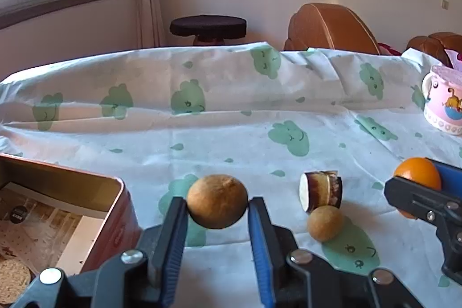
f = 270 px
[request] Suppose I flip the picture like a mirror. Where does the round brown fruit at (216, 199) land relative to the pink cartoon cup: left or right?
[reply] right
[request] In this frame rotated by 180 degrees, is the pink cartoon cup to the left or right of the round brown fruit at (216, 199)?
[reply] left
[request] Treating the picture as a map oriented with north at the top, which is further south: the round brown fruit at (216, 199) or the pink cartoon cup?
[reply] the round brown fruit
[request] Rebuilding this photo as paper cutout layers, should the orange at (421, 170) be placed behind the pink cartoon cup?
[reply] no
[request] Suppose a depth sensor's output is colored so far things are bright and near things are dark. Which of the round brown fruit at (216, 199) or the pink cartoon cup shows up darker?
[reply] the round brown fruit
